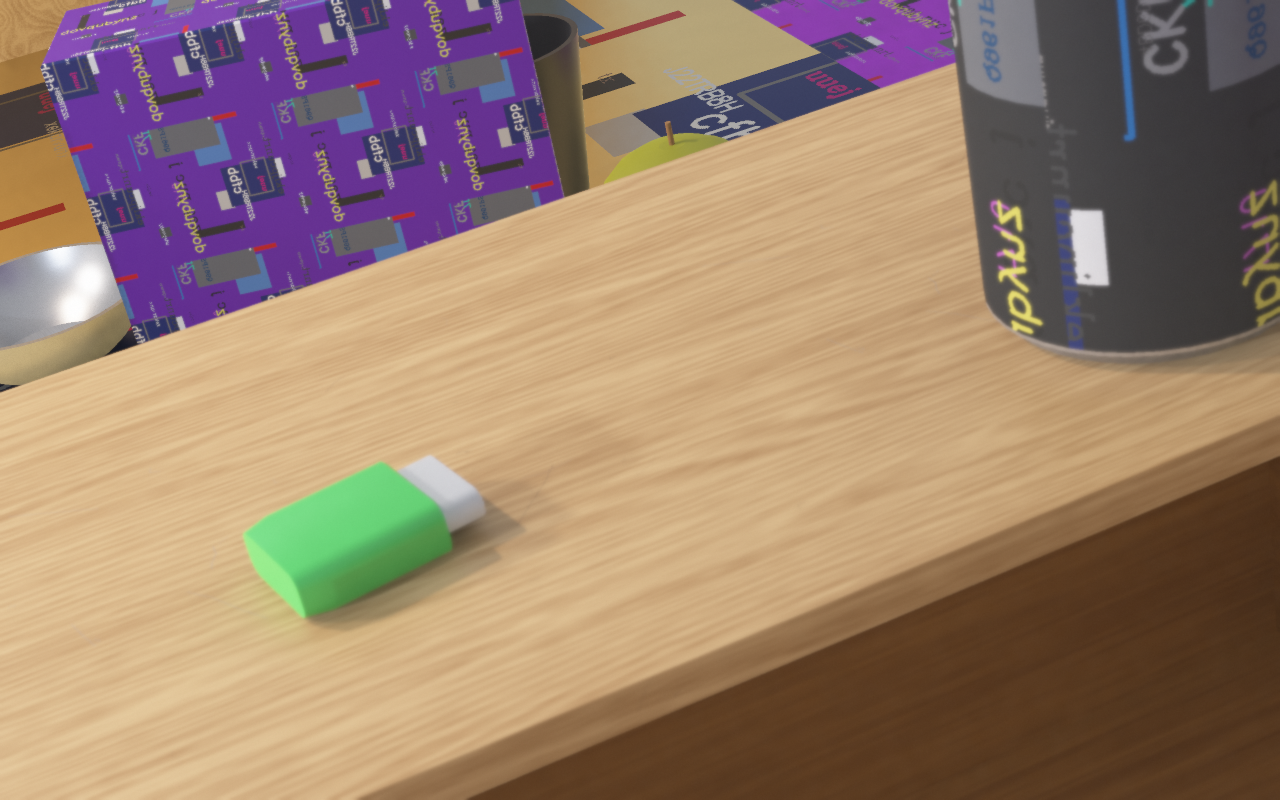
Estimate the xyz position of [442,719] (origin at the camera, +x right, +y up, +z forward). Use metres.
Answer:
(-0.036, -0.059, 0.376)

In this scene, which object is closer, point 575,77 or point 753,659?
point 753,659

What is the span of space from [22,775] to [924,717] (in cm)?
26.7

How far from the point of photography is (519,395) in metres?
0.480

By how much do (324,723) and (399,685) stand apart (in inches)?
0.63

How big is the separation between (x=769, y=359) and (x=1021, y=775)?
0.565 ft

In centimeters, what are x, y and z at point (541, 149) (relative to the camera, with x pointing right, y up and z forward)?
(-3.5, 8.9, 72.4)

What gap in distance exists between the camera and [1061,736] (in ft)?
1.918

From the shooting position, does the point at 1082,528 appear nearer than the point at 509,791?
Yes

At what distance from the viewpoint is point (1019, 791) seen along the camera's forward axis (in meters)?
0.568

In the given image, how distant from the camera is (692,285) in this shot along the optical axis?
1.685ft

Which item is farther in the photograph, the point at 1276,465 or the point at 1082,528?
the point at 1276,465

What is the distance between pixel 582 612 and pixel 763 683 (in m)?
0.152

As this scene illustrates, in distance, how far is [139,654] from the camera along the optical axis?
414 millimetres

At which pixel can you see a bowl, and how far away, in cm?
(54, 306), 100.7 cm

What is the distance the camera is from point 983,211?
1.463 feet

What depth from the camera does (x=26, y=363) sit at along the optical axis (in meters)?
0.924

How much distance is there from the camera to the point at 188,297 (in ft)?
2.413
